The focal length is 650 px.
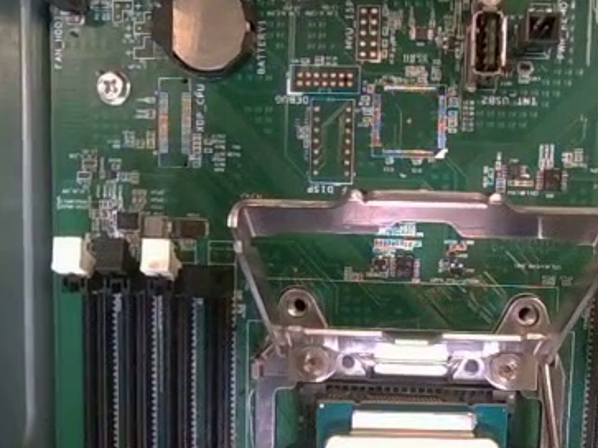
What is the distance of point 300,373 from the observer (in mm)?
154

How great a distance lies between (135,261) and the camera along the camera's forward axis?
5.94 inches

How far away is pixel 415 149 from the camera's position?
15.5 cm

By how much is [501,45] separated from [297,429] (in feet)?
0.332

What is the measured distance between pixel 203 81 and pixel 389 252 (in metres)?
0.061

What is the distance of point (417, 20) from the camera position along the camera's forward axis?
15.5 cm

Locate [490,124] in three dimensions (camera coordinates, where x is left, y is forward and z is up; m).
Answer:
(-0.045, 0.153, 0.024)

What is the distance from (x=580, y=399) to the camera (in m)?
0.148

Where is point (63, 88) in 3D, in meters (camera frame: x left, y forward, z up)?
(0.058, 0.168, 0.033)

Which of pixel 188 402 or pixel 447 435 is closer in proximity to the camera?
pixel 447 435

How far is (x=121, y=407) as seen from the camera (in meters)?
0.162

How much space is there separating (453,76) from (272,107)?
0.044 meters

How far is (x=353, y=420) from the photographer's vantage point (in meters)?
0.146

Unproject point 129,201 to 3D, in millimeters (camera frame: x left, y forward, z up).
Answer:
(42, 166, 5)

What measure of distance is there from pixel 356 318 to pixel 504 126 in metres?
0.058

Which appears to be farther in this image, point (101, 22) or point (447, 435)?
point (101, 22)

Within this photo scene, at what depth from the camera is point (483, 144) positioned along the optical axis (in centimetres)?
15.3

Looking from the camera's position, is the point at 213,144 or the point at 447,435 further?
the point at 213,144

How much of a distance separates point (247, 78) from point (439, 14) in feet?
0.157

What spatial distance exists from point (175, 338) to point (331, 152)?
0.059 meters

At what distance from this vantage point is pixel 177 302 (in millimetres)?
160
